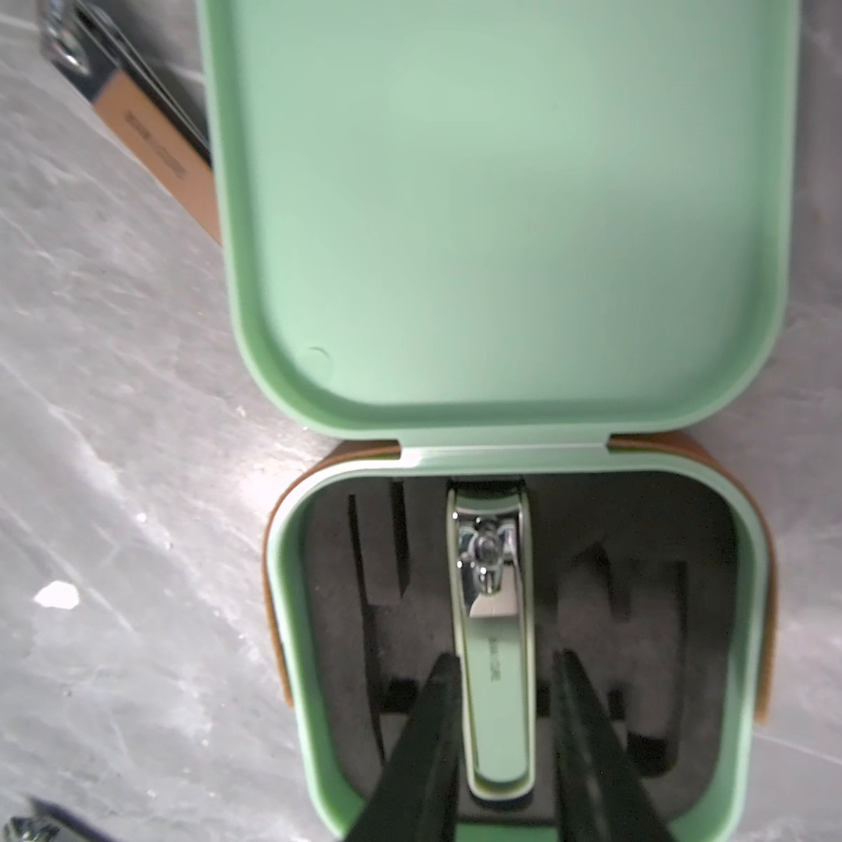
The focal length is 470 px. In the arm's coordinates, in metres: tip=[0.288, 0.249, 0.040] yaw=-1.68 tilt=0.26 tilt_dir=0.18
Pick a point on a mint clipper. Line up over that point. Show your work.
Mint clipper: pixel (490, 584)
Where the gripper would land: (489, 631)
Gap right in the picture ≈ 0.000 m
Gap up in the picture ≈ 0.012 m
Picture right, in the arm's axes = (cos(yaw), sin(yaw)) = (cos(-1.68), sin(-1.68)) = (-0.109, -0.994)
Picture up, in the arm's axes = (-sin(yaw), cos(yaw)) = (0.994, -0.109)
Move = gap right × picture right + gap up × picture up = 0.000 × (-0.109, -0.994) + 0.012 × (0.994, -0.109) = (0.012, -0.001) m
New position = tip + move = (0.288, 0.249) + (0.012, -0.001) = (0.300, 0.248) m
Distance to move = √(0.012² + (-0.001)²) = 0.012 m
Lined up before moving (within 0.02 m)? 0.012 < 0.02, so yes
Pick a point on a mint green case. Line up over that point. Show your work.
Mint green case: pixel (499, 219)
Where the gripper would land: (489, 631)
Gap right in the picture ≈ 0.001 m
Gap up in the picture ≈ 0.085 m
Picture right, in the arm's axes = (cos(yaw), sin(yaw)) = (cos(-1.68), sin(-1.68)) = (-0.109, -0.994)
Picture up, in the arm's axes = (-sin(yaw), cos(yaw)) = (0.994, -0.109)
Move = gap right × picture right + gap up × picture up = 0.001 × (-0.109, -0.994) + 0.085 × (0.994, -0.109) = (0.084, -0.010) m
New position = tip + move = (0.288, 0.249) + (0.084, -0.010) = (0.372, 0.239) m
Distance to move = √(0.084² + (-0.010)²) = 0.085 m
Lined up before moving (within 0.02 m)? 0.085 ≥ 0.02, so no
